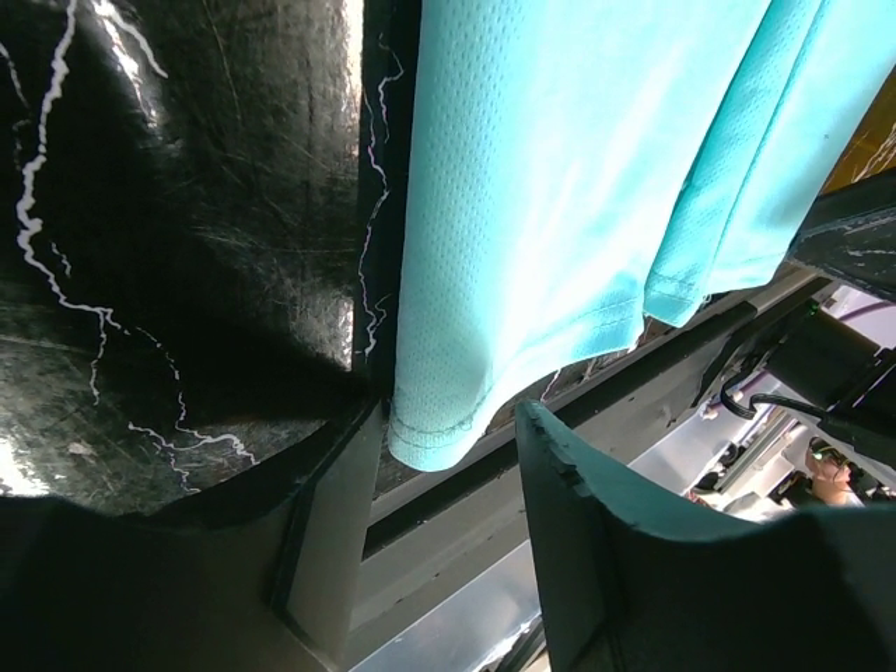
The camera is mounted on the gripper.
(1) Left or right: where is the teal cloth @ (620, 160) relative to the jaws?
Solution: Right
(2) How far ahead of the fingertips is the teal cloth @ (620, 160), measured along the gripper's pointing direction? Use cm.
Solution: 4.6 centimeters
